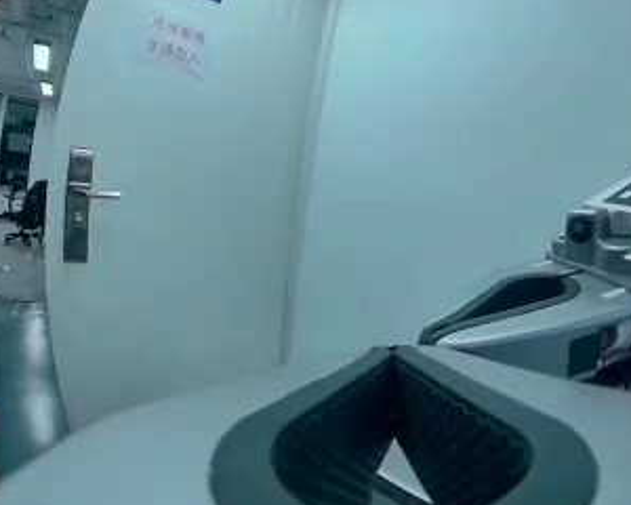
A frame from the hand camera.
[request] I want to know how far point (531, 177) is from the camera. [centimeters] Digits only.
[reply] 72
[request] Does point (499, 68) or point (184, 257) sit farther from the camera?
[reply] point (184, 257)
[request] For this image, determine the depth of point (402, 310). [centimeters] Digits only.
[reply] 106
[request] What distance is point (129, 373) from the camera at (centimeters)? Digits only.
[reply] 111
[request] Let me check the distance from point (499, 68) to point (268, 247). [centimeters] Digits only.
[reply] 109
[request] Please estimate how far point (402, 310) lies from point (331, 184). [centimeters] Digits only.
[reply] 55
[request] Could you tell me how far apart point (531, 177) and point (184, 257) really are (centimeters)? Digits only.
[reply] 116
